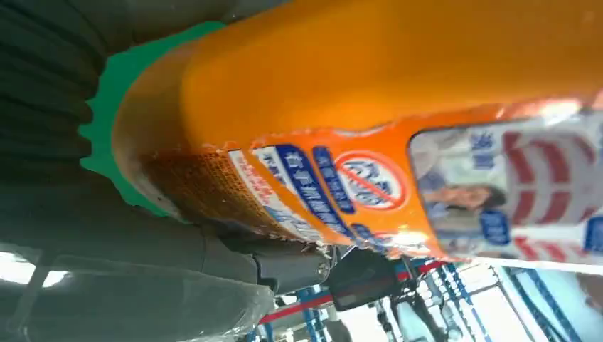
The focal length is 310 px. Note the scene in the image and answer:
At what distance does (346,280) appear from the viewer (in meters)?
1.96

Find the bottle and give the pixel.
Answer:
(391, 107)
